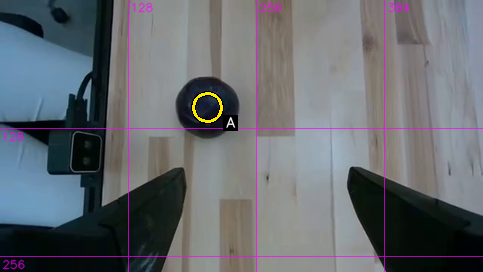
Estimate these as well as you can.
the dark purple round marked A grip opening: 6.5 cm.
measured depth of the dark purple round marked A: 24.6 cm.
